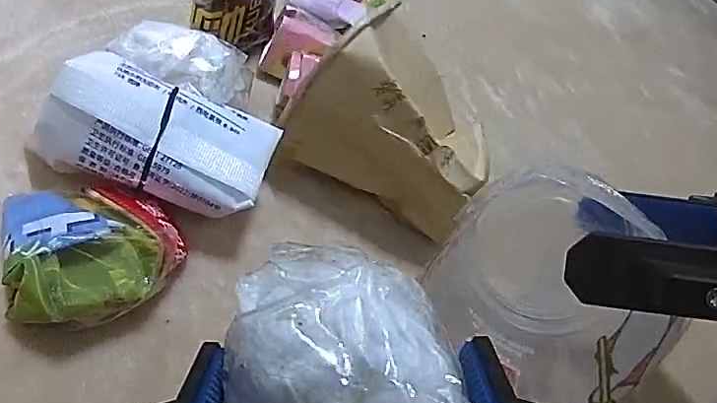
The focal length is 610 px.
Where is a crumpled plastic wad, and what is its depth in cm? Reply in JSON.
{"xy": [348, 399], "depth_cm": 9.1}
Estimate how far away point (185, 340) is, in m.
0.180
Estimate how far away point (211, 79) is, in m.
0.215
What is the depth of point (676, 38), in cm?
66.9
